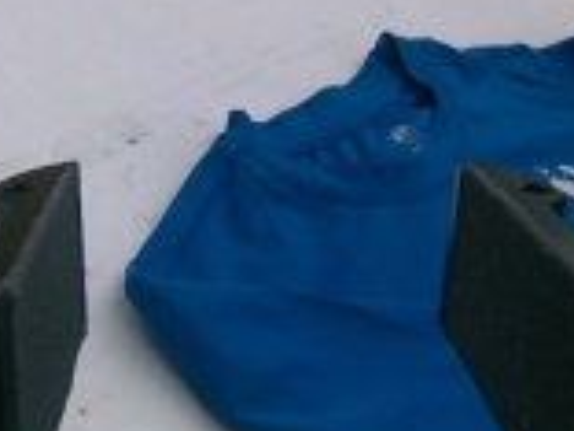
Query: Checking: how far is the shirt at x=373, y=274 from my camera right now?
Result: 262mm
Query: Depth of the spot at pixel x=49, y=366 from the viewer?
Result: 86mm
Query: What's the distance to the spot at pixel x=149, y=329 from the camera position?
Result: 217mm
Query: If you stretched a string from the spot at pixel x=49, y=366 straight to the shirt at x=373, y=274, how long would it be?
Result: 184mm
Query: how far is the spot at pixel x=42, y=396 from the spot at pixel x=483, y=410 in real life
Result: 168mm
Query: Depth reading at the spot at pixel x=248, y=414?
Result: 199mm
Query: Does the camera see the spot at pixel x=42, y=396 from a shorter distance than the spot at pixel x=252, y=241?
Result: Yes
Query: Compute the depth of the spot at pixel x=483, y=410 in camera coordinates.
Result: 227mm
